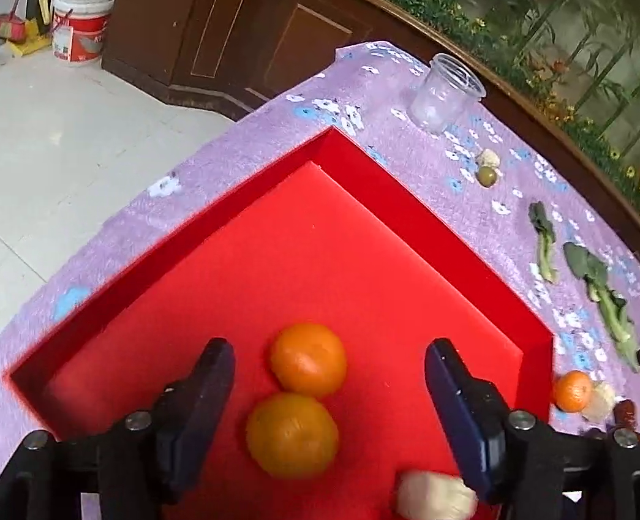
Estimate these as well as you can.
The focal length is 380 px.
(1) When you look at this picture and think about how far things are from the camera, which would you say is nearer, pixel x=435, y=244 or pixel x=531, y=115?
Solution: pixel x=435, y=244
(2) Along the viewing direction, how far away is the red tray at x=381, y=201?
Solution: 25.5 centimeters
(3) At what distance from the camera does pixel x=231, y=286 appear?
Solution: 17.9 centimeters
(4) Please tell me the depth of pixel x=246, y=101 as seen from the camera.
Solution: 144.4 centimeters
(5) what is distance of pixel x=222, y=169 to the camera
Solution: 24.1 centimeters
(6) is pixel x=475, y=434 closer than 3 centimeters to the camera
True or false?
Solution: false
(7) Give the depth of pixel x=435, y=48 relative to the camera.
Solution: 107.5 centimeters
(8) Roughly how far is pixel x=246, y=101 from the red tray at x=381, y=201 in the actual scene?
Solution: 138.2 centimeters
